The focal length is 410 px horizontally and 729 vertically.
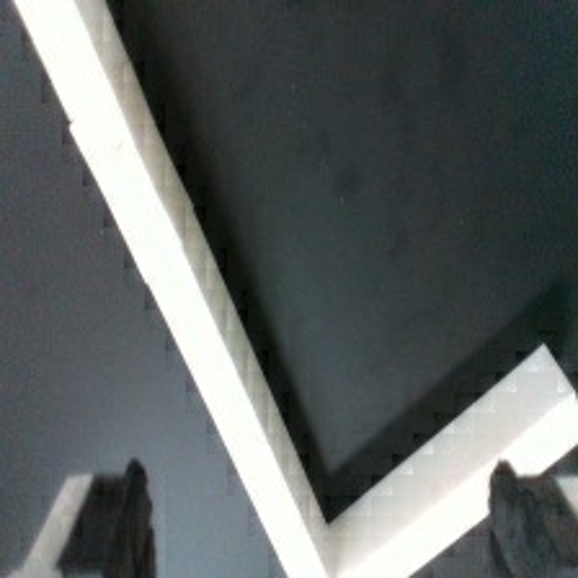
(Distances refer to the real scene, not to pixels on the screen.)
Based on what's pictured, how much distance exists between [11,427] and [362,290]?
213mm

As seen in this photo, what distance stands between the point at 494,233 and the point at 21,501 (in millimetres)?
299

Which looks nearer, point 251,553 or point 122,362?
point 122,362

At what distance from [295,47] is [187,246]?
7.5 centimetres

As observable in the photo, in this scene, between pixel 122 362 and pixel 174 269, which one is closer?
pixel 174 269

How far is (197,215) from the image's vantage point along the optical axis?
0.710ft

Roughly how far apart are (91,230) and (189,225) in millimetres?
55

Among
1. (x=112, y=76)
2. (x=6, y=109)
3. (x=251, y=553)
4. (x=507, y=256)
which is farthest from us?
(x=251, y=553)

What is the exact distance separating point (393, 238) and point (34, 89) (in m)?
0.186

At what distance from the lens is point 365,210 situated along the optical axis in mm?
219

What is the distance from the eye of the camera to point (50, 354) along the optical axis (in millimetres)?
233

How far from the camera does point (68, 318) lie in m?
0.228

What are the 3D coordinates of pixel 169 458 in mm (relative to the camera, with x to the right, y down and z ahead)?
(-77, 61, 254)

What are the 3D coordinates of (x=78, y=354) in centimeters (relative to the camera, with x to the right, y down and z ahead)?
(-12.3, 2.3, 23.4)

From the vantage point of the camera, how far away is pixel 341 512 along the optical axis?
269 millimetres

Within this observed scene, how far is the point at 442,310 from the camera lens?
9.29 inches

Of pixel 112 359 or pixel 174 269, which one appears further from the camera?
pixel 112 359

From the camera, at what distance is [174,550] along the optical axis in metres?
0.273

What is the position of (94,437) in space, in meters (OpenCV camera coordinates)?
(-0.121, 0.052, 0.248)

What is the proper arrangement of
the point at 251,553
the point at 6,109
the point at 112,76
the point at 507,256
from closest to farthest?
the point at 112,76, the point at 6,109, the point at 507,256, the point at 251,553

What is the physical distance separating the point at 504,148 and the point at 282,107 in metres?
0.117

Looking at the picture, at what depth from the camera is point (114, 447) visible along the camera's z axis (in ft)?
0.822

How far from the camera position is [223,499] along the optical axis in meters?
0.264
